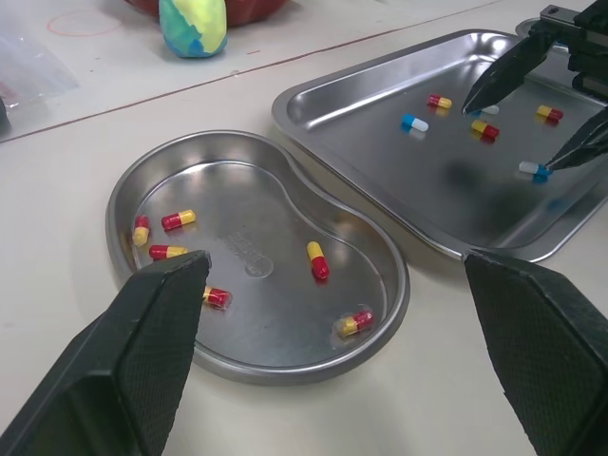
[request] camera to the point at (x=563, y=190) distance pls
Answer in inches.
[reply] 10 inches
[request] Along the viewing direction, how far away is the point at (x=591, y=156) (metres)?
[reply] 0.21 metres
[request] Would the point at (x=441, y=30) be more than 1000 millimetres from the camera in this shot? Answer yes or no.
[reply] no
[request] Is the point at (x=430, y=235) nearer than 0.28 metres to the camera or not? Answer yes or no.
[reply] yes
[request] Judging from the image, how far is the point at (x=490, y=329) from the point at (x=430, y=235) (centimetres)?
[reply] 11 centimetres
